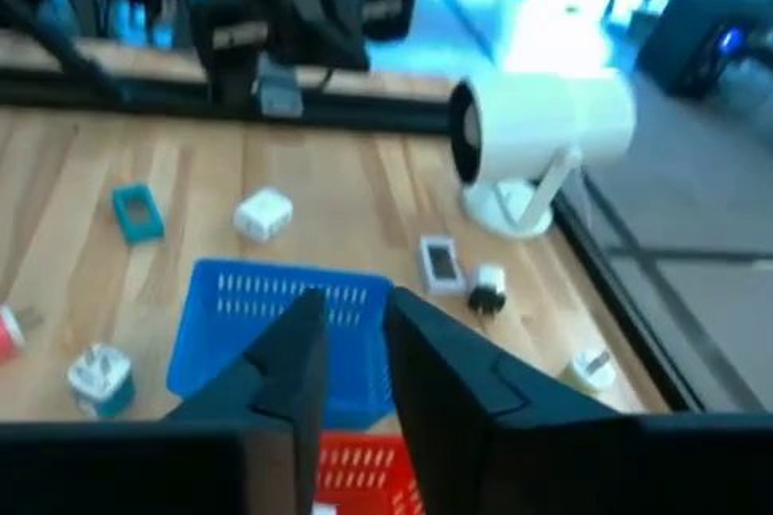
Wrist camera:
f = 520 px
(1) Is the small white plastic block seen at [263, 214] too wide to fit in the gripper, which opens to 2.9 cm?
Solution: yep
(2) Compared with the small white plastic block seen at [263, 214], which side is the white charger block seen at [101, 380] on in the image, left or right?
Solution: left
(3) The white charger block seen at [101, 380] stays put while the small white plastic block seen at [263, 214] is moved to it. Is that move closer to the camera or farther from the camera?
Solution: closer
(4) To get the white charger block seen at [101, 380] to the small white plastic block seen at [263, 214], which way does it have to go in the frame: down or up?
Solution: up
